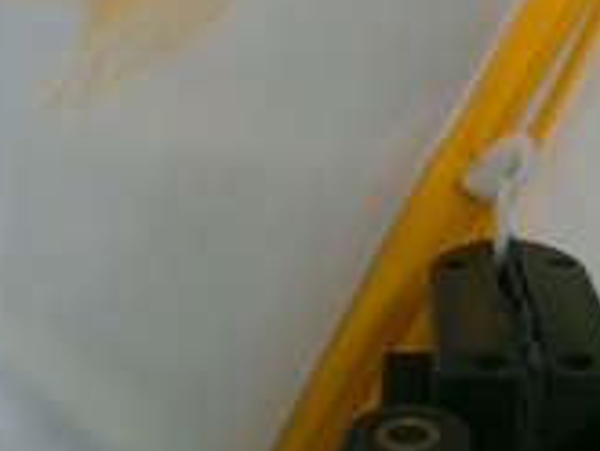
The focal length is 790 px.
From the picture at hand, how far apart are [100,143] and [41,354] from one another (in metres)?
0.046

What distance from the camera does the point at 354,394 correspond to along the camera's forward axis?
0.148 m

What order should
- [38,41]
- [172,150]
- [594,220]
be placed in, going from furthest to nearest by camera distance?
[38,41] → [172,150] → [594,220]

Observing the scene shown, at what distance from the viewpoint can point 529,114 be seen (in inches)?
6.25

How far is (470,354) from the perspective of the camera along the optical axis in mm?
81

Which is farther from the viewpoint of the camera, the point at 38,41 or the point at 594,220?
the point at 38,41

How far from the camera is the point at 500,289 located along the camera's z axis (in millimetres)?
102

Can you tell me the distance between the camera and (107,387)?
160 mm

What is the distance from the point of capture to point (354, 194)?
16.3 centimetres

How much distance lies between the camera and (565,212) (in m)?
0.152

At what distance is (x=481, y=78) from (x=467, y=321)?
0.287 ft

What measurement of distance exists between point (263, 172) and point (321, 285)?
0.027m

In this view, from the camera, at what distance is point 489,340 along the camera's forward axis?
0.084m

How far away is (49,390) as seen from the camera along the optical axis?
164mm

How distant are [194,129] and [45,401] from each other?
0.063 m

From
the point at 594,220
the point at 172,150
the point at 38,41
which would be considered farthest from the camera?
the point at 38,41

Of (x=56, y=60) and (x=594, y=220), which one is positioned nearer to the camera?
(x=594, y=220)

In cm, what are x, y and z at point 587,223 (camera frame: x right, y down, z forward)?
(5.7, -0.1, 15.1)

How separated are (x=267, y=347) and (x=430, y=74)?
6.6cm

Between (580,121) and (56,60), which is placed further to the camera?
(56,60)

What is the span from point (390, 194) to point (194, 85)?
0.050m

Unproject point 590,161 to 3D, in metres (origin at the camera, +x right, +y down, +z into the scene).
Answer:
(0.060, -0.013, 0.156)

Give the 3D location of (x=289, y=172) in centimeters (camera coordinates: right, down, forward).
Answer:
(-0.1, -1.1, 16.6)
